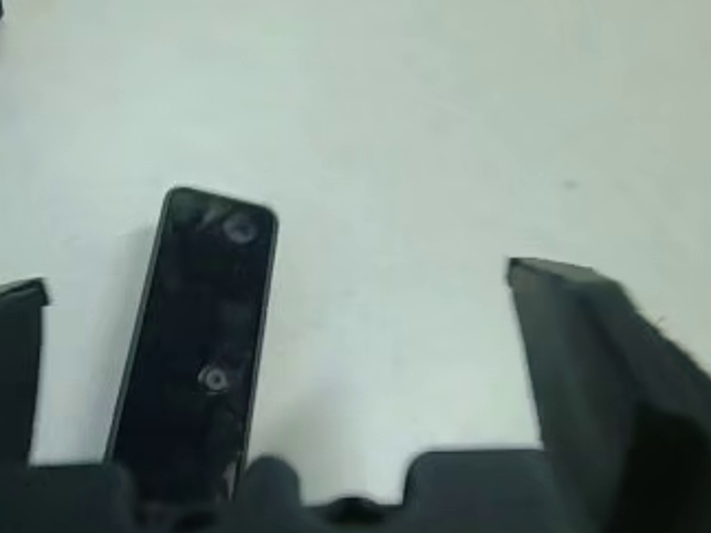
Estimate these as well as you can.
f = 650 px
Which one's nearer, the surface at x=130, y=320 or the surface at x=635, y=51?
It's the surface at x=130, y=320.
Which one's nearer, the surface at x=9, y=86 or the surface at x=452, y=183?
It's the surface at x=9, y=86.
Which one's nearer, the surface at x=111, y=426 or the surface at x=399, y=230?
It's the surface at x=111, y=426.
